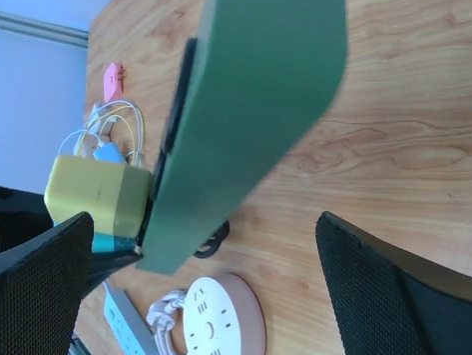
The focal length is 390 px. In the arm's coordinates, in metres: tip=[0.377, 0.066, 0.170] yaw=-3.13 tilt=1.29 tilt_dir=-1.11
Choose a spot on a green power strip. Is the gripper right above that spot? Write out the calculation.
Green power strip: at (263, 81)
Going straight down, the gripper lands at: (206, 222)
Offset right in the picture ≈ 0.074 m
Offset up in the picture ≈ 0.022 m
Picture right, in the arm's axes = (cos(yaw), sin(yaw)) = (cos(-3.13), sin(-3.13)) = (-1.000, -0.012)
Picture up, in the arm's axes = (-sin(yaw), cos(yaw)) = (0.012, -1.000)
Move = offset right × picture right + offset up × picture up = 0.074 × (-1.000, -0.012) + 0.022 × (0.012, -1.000) = (-0.074, -0.023) m
Target = tip + move = (0.377, 0.066) + (-0.074, -0.023) = (0.303, 0.043) m
Length of the move = √((-0.074)² + (-0.023)²) = 0.077 m
Lined up (within 0.02 m)? 0.077 ≥ 0.02, so no
